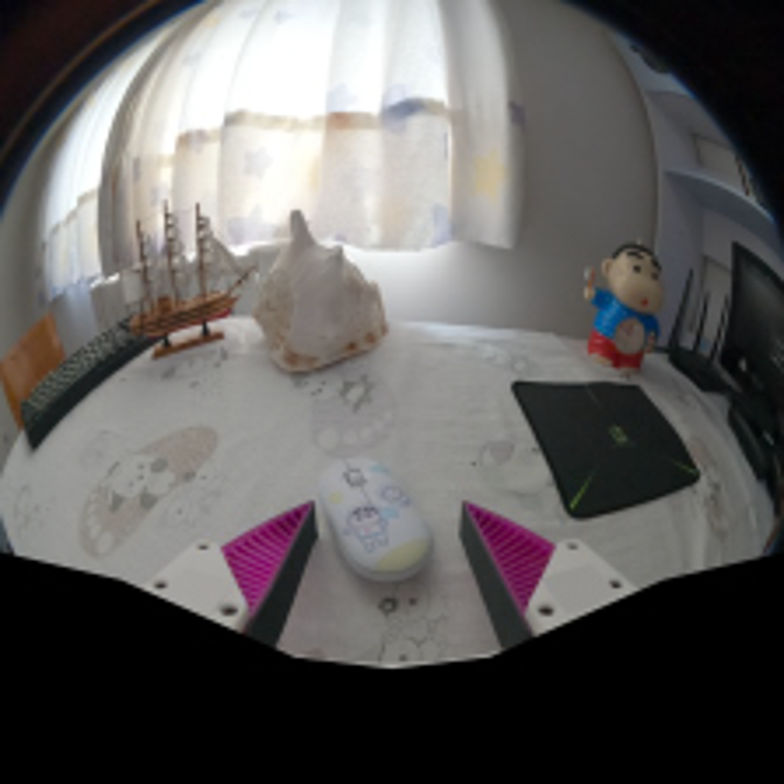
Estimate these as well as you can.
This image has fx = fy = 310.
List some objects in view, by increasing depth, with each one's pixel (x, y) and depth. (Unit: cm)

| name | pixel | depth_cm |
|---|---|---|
| white computer mouse | [376, 523] | 17.8 |
| black mouse pad | [607, 446] | 27.0 |
| large white seashell | [316, 309] | 34.0 |
| wooden model sailing ship | [173, 292] | 35.3 |
| cartoon boy figurine | [624, 330] | 38.6 |

